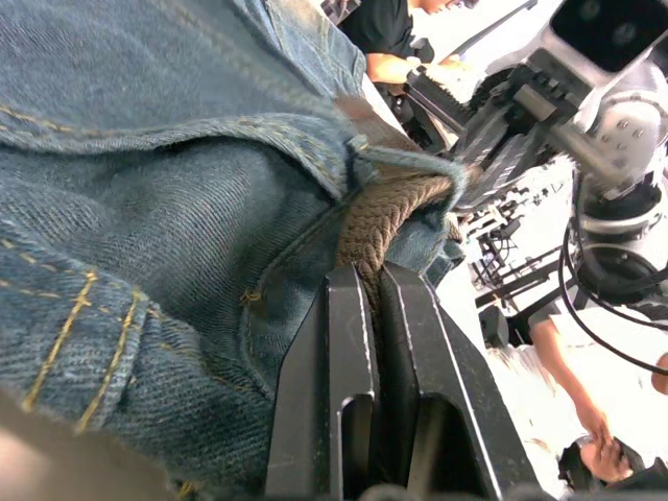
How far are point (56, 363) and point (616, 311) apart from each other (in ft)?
1.25

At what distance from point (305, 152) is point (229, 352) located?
0.07 meters

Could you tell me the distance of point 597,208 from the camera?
29.6 cm

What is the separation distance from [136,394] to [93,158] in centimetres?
6.5

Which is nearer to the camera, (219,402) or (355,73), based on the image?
(219,402)

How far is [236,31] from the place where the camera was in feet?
0.76

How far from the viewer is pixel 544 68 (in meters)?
0.18

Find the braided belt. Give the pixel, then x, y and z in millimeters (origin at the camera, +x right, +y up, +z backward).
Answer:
[381,214], at (12, 9, -101)

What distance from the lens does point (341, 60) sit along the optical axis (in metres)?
0.41

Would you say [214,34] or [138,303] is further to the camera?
[214,34]

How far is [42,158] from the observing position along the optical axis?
3.73 inches

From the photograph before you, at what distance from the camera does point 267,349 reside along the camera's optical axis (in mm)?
111

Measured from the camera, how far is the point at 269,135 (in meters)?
0.13

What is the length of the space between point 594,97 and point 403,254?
0.14m

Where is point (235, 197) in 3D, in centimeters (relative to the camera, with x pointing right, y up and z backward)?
(-2.8, 1.5, -11.7)

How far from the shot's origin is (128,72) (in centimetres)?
13.5

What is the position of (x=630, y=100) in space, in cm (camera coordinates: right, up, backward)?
(16.0, 8.0, -21.7)

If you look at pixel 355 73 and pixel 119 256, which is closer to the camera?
pixel 119 256
